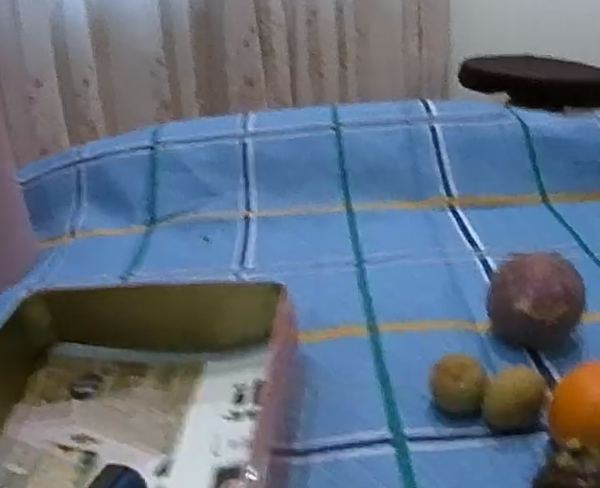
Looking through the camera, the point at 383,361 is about 10.6 inches away.
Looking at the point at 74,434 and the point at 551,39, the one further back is the point at 551,39.
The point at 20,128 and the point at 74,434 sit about 37.3 inches from each other.
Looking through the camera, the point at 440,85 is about 96.2 inches away.
